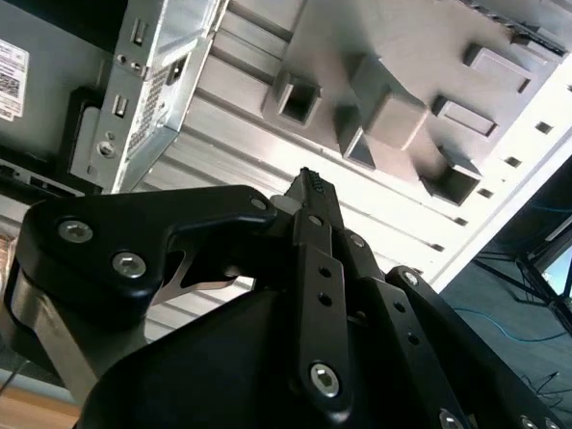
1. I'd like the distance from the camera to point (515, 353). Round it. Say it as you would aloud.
one hundred seventy-one centimetres
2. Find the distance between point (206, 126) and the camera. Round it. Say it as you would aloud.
thirty-seven centimetres
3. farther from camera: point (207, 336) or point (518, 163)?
point (518, 163)
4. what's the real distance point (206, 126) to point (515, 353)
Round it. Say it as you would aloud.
one hundred eighty-nine centimetres
